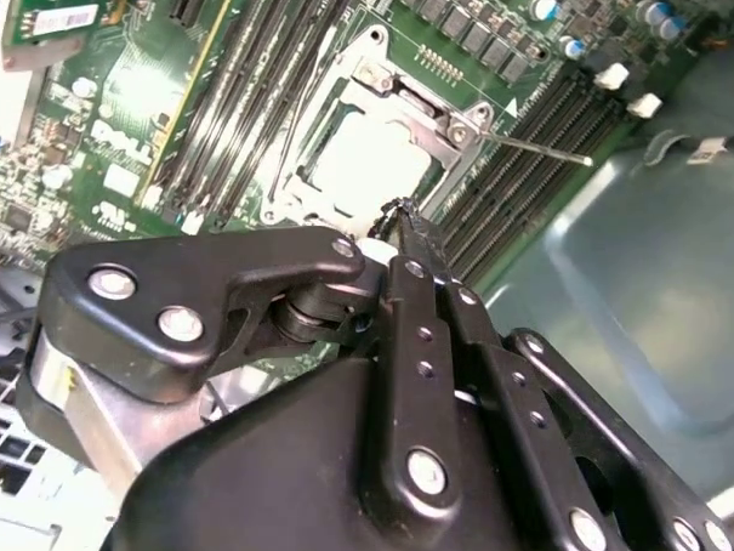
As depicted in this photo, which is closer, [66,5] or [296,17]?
[66,5]

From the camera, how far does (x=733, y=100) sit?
17.6cm

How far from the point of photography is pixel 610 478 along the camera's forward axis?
9.7 cm

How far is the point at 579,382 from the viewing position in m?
0.12

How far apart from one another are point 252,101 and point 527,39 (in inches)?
4.61

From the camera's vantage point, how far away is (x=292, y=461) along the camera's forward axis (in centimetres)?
6.6

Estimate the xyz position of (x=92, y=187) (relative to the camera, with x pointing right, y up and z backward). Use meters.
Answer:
(-0.129, 0.042, -0.227)

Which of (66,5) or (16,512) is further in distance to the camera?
(16,512)

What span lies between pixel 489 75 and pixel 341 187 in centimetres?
8.0

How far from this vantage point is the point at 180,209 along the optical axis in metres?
0.22

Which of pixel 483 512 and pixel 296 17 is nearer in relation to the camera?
pixel 483 512

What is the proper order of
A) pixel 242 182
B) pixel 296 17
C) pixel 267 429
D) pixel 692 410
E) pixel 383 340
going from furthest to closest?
pixel 242 182
pixel 296 17
pixel 692 410
pixel 383 340
pixel 267 429

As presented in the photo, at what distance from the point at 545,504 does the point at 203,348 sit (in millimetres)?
55

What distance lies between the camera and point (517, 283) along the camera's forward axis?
24.4 cm

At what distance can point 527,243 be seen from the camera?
246 mm

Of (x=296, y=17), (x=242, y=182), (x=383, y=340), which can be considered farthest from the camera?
(x=242, y=182)

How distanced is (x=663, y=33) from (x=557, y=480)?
0.19m

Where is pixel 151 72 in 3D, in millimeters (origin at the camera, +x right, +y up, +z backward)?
(-90, 85, -199)

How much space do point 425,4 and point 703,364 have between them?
15.8 centimetres

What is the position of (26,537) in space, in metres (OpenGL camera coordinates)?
(-0.164, -0.126, -0.233)

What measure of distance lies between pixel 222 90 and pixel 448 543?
0.19 metres

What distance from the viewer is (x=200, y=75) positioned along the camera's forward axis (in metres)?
0.18

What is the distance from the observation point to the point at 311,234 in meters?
0.12
